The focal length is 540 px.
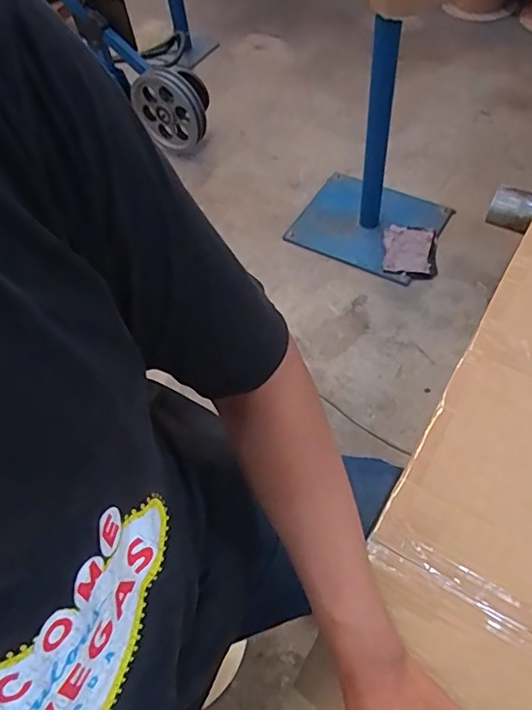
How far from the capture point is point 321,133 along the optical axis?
6.423 ft

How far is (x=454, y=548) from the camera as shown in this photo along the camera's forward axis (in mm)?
543

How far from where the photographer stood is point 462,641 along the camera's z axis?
49.7cm

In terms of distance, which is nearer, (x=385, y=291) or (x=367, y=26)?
(x=385, y=291)

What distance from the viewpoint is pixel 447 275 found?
1.67 metres

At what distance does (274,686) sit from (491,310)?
2.934 ft

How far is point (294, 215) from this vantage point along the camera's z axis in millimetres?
1865

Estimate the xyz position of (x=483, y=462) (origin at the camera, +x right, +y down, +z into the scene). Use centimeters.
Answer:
(23.9, 11.9, 59.5)

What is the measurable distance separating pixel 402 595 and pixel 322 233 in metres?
1.45

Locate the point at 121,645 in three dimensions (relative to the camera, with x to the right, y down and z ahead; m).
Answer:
(-0.088, 0.177, 0.330)

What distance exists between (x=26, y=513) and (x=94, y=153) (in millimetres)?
171

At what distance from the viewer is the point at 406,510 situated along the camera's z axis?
566 mm

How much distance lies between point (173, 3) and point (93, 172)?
2.46 m

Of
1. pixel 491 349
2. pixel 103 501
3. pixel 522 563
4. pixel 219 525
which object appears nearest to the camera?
pixel 103 501

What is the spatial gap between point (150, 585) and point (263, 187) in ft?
5.80

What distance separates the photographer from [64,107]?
0.805 ft

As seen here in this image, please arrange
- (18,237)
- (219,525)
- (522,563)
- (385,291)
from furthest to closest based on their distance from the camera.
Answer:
1. (385,291)
2. (522,563)
3. (219,525)
4. (18,237)

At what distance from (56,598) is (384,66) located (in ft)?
4.66

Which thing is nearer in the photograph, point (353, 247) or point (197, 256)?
point (197, 256)

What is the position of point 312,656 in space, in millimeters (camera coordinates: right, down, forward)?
(43, 274, 493)

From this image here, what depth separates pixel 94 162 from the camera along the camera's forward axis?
0.863ft

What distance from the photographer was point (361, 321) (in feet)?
5.26
